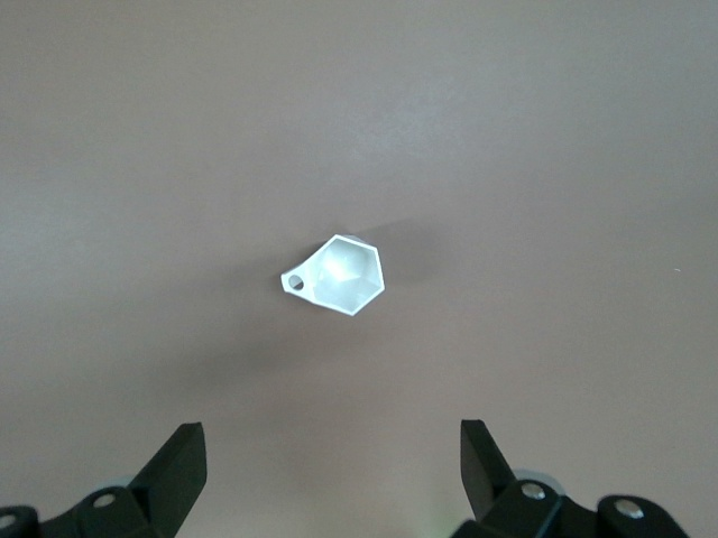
finger-to-cup gap - 36.3 centimetres
